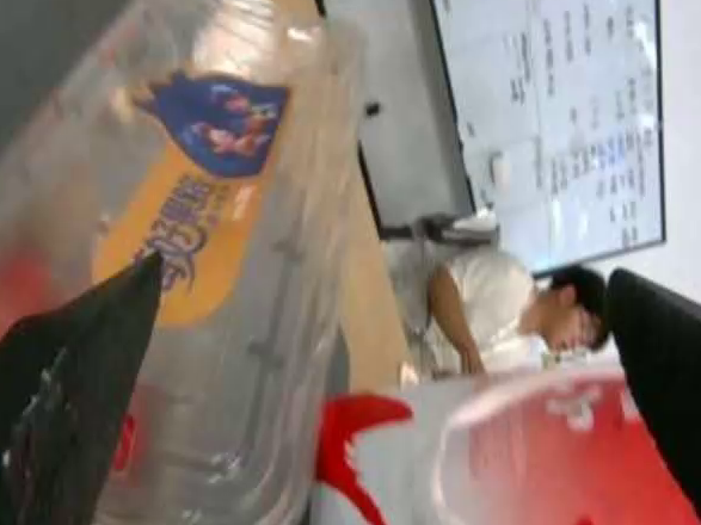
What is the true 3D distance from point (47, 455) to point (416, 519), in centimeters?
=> Estimated: 30 cm.
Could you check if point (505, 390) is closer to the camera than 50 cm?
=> Yes
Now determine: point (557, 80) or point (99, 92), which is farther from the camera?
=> Probably point (557, 80).
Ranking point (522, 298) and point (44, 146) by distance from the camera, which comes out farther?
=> point (522, 298)
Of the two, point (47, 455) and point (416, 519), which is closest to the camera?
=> Point (47, 455) is nearer.
